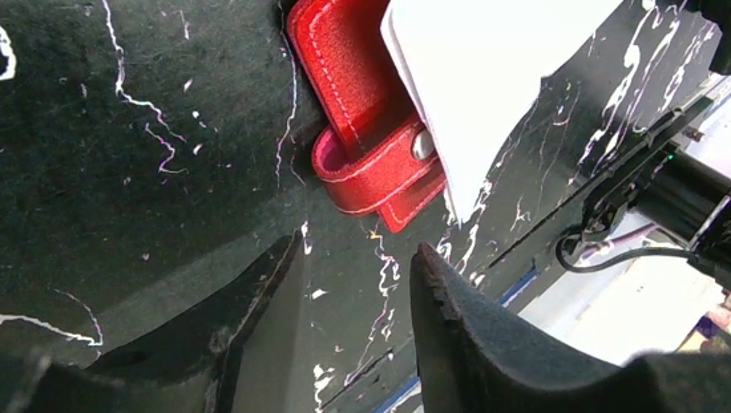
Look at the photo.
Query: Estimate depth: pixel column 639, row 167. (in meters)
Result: ~0.443 m
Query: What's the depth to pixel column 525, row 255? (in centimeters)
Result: ~39.1 cm
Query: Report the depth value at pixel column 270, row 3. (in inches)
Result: ~4.5 in
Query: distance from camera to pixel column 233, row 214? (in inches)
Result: ~5.8 in
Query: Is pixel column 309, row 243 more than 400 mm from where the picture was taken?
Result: no
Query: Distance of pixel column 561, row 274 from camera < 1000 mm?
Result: yes
